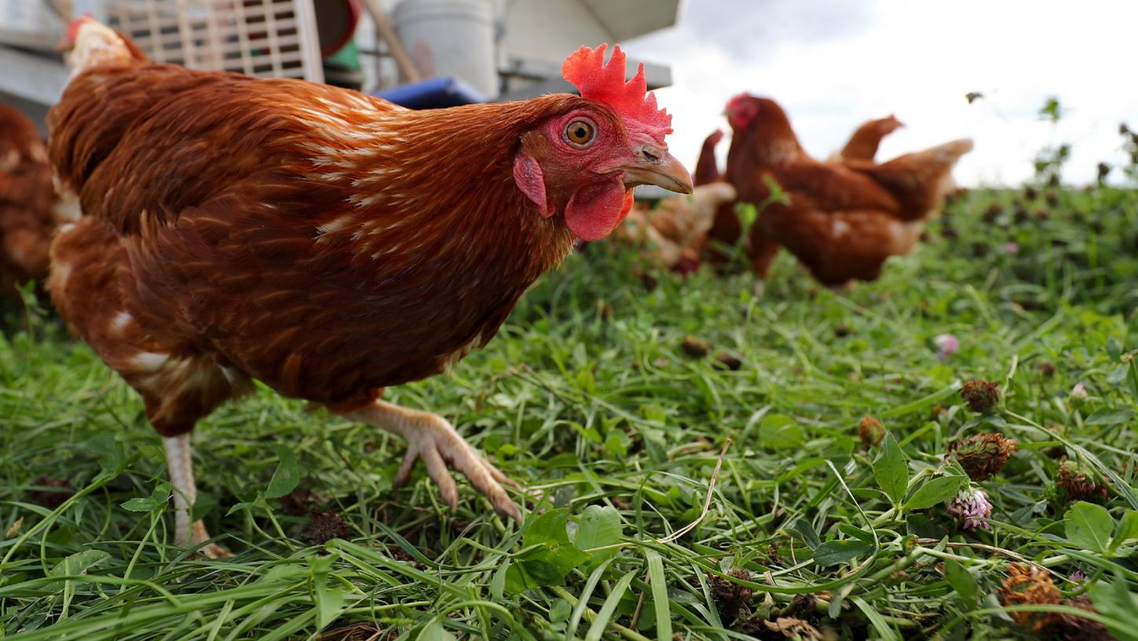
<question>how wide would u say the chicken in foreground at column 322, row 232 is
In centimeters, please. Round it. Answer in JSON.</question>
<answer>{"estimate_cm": 23}</answer>
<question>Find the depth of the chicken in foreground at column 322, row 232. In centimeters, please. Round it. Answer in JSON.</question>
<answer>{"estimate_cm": 44}</answer>
